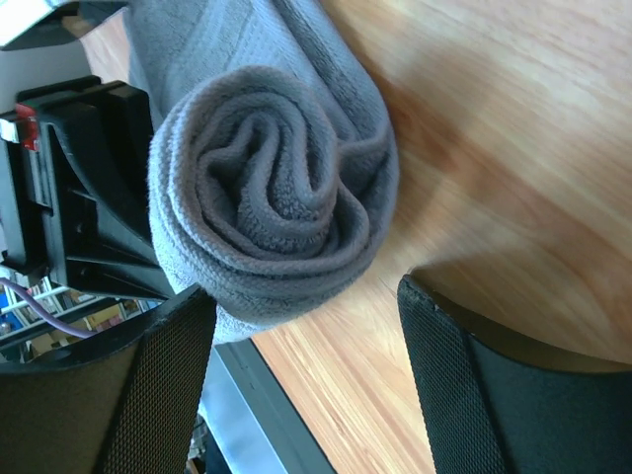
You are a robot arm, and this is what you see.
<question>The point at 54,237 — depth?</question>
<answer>approximately 18.8 cm</answer>
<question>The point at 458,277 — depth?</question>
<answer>approximately 12.6 cm</answer>
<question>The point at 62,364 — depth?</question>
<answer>approximately 6.8 cm</answer>
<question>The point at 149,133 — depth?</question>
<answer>approximately 20.8 cm</answer>
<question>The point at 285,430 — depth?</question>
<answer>approximately 34.5 cm</answer>
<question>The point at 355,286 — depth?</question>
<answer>approximately 17.8 cm</answer>
